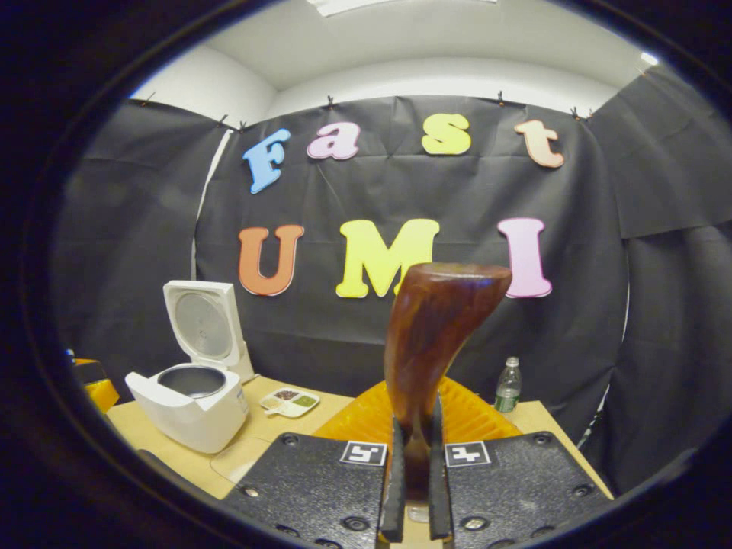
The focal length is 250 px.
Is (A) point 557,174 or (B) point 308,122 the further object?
(B) point 308,122

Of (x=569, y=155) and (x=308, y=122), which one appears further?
(x=308, y=122)

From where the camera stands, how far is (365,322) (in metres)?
0.818

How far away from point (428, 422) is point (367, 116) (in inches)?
47.77

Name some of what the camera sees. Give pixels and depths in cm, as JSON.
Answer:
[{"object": "wooden spoon", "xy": [431, 336], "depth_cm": 7.0}]

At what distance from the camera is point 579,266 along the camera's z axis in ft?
1.976

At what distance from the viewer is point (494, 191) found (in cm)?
73.9

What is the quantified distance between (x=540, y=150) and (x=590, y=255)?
1.723 feet

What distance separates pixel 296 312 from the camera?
90.2cm

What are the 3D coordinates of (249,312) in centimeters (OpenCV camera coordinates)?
(-49.6, 17.2, 94.2)

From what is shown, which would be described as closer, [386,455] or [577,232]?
[386,455]

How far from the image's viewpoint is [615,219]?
1.744 ft

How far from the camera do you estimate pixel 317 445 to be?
0.211ft

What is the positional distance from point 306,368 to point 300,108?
142.4 centimetres

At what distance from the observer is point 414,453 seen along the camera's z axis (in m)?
0.070

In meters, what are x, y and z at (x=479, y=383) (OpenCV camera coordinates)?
(0.362, 0.421, 0.686)

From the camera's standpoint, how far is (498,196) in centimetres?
73.2

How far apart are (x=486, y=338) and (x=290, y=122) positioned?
1.407 m
